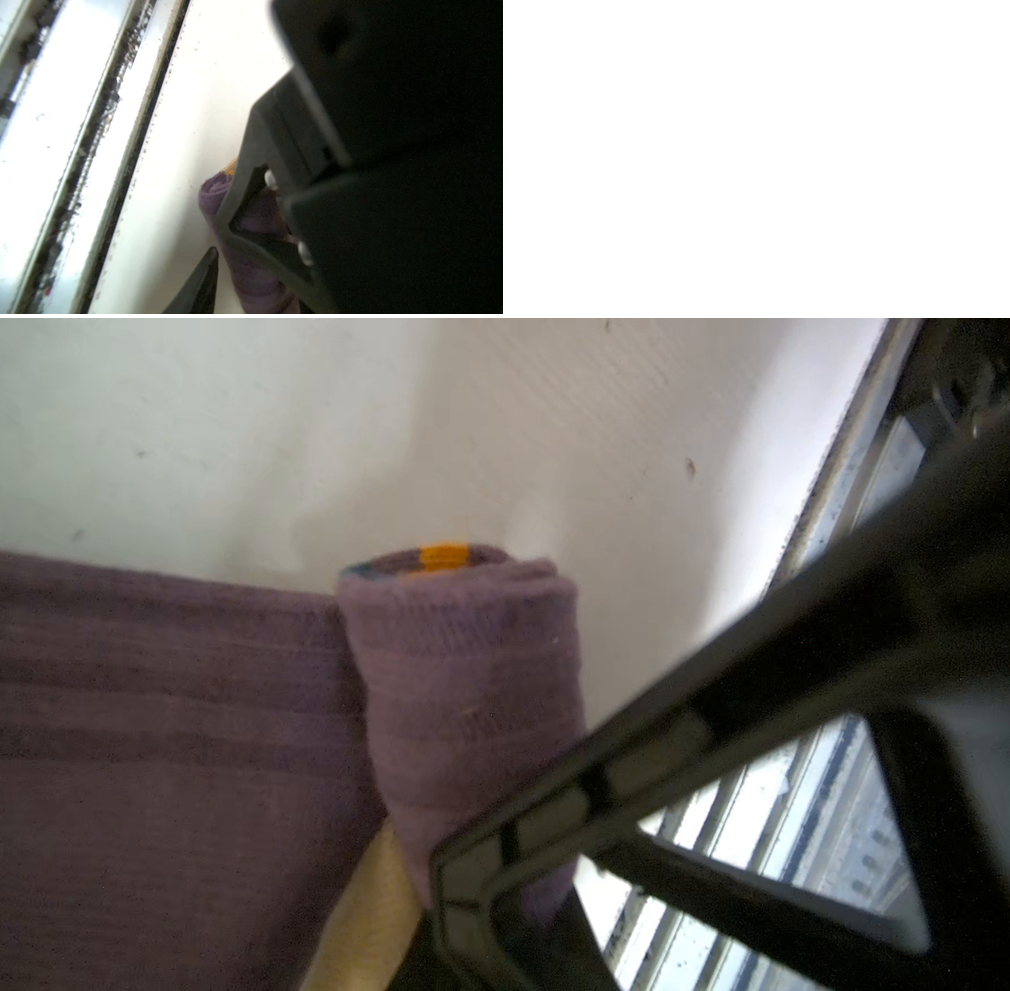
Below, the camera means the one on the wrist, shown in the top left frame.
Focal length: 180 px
Question: how far in front of the tool tip is the roll @ (215,190), along the approach
Answer in inches.
Answer: The axial distance from the jaws to the roll @ (215,190) is 0.5 inches.

Question: How far left or right should I steer the arm to line up with the roll @ (215,190)? Answer in inches.
Answer: Centering the tool tip on the roll @ (215,190) calls for a sideways translation of 0.8 inches left.

Question: Estimate the vertical offset, in the gripper's frame, from the end-effector axis to the roll @ (215,190). Answer in inches.
Answer: The TCP, moving up or down in the tool frame to center on the roll @ (215,190), needs to go 1.1 inches up.

